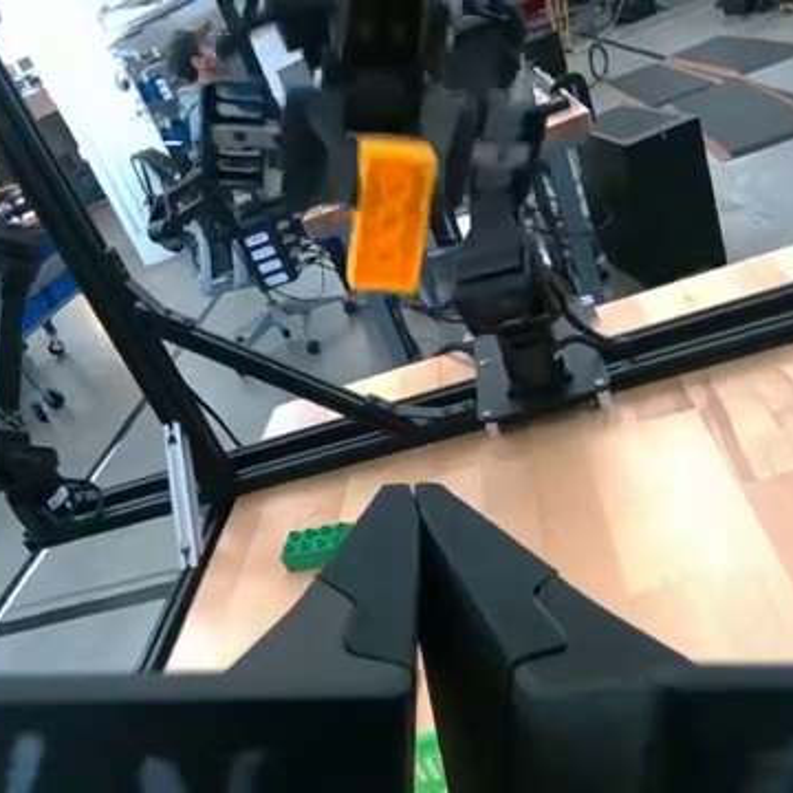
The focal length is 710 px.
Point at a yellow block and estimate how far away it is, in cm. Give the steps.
Pixel: (384, 256)
Opposite edges: (354, 210), (429, 218)
Span in pixels = √((429 − 354)² + (218 − 210)²) = 75 px
Physical span ≈ 3.2 cm
Depth = focal length × physical span / span in pixels = 710 × 3.2 / 75 = 30.3 cm
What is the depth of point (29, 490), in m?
0.820
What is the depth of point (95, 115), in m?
5.156
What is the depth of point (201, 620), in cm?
62.3
